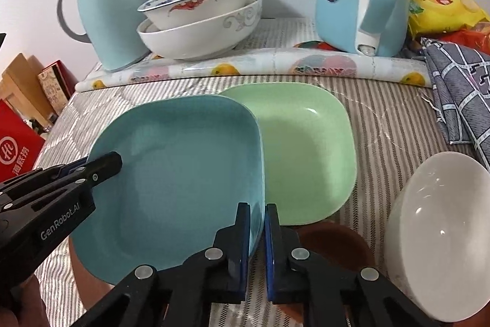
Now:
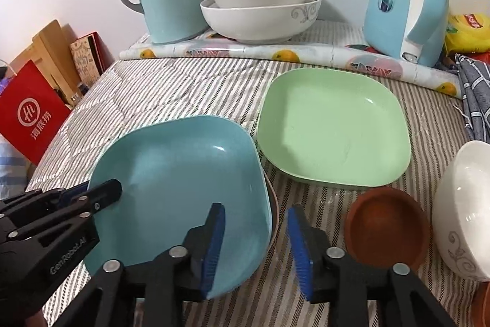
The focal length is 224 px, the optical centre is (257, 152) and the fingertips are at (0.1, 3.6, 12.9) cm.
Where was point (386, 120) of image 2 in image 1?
[331, 133]
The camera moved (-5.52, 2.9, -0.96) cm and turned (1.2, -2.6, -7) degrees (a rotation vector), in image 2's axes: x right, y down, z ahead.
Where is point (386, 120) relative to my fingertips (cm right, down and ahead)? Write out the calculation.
Match in image 1: (331, 133)
Lens distortion: too large to triangulate
Depth: about 21.0 cm
Right of the camera: about 13.9 cm
Down from the camera: about -3.5 cm
Offset = (right, down, depth) - fingertips = (13.9, -3.5, 21.0) - (0.1, 3.6, 12.9) = (13.8, -7.1, 8.1) cm
Between the fingers? no
